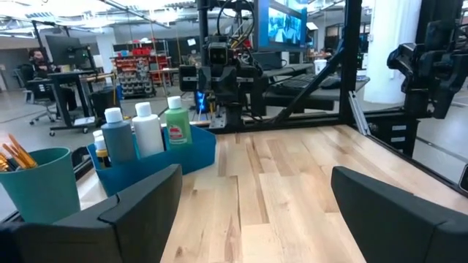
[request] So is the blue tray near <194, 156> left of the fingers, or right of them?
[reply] Left.
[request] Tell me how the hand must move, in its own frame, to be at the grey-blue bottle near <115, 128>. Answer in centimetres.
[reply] Left: 22.5 centimetres, down: 7.9 centimetres, forward: 29.9 centimetres.
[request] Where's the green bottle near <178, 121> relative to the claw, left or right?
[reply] Left.
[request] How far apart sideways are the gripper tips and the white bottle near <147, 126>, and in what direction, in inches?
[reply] Left: 7.1 inches.
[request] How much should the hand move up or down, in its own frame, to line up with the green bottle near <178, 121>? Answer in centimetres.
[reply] Down: 8.4 centimetres.
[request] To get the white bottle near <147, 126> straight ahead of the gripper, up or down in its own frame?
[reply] Down.
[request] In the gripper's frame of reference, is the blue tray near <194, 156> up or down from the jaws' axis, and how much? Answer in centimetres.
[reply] Down: 13.9 centimetres.
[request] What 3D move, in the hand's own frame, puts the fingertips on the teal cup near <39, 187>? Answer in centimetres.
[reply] Left: 28.1 centimetres, down: 12.4 centimetres, forward: 18.1 centimetres.
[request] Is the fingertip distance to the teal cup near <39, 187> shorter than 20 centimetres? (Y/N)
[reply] N.
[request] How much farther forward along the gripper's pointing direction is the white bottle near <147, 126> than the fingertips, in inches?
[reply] Approx. 13.0 inches.
